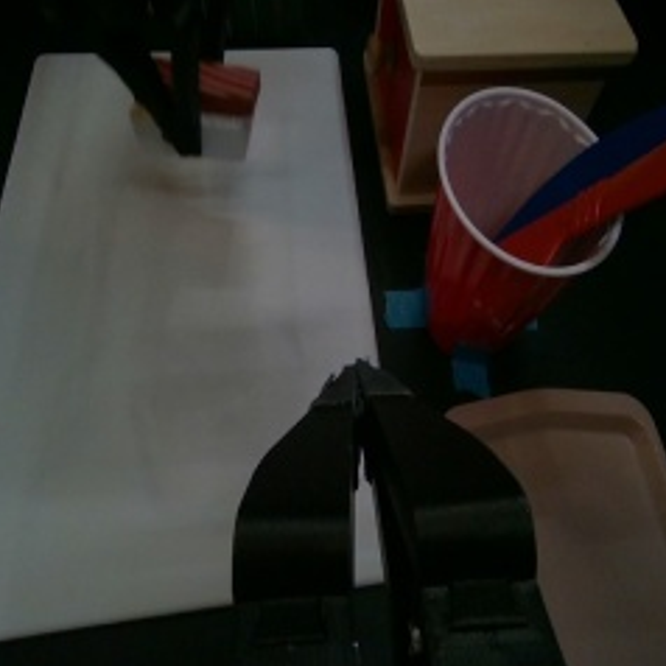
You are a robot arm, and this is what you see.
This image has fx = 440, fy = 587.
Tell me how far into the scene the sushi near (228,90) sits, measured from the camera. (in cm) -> ~27.9 cm.
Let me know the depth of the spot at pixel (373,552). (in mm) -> ~253 mm.
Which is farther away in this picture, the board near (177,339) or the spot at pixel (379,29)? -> The spot at pixel (379,29).
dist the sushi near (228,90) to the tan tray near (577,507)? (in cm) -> ~29.3 cm.
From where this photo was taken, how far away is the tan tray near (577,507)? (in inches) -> ~10.5 in.
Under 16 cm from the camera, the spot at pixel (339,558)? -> Yes.
